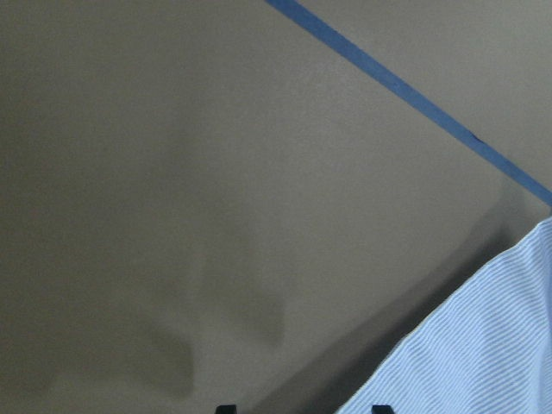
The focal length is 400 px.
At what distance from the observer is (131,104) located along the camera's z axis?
0.517 ft

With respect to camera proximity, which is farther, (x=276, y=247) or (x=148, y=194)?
(x=276, y=247)

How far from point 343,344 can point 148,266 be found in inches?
4.03

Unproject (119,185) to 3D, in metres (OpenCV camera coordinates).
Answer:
(-0.061, -0.009, 0.155)

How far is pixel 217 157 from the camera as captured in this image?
173mm

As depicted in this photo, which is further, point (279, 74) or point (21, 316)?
point (279, 74)

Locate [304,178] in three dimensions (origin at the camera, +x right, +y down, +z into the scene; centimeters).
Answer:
(1.4, -1.5, 19.1)

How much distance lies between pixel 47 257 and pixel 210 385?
83 mm

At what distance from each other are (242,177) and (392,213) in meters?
0.087

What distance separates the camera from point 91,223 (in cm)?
15.0

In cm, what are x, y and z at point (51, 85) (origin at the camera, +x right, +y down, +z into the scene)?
(-8.2, -4.5, 14.5)

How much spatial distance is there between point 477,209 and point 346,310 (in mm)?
111

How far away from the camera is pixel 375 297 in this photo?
0.208 meters

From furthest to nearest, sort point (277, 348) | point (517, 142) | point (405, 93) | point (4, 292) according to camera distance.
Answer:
point (517, 142) → point (405, 93) → point (277, 348) → point (4, 292)

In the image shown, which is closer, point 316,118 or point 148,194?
point 148,194

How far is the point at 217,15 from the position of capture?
0.572 ft

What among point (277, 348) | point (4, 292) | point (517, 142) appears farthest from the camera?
point (517, 142)

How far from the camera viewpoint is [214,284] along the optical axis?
17.0cm

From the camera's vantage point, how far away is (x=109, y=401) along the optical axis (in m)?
0.151

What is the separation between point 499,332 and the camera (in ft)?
0.759

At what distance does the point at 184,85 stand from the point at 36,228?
0.258ft

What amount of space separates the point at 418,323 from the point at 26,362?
186 mm

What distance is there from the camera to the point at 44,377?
14.2 centimetres
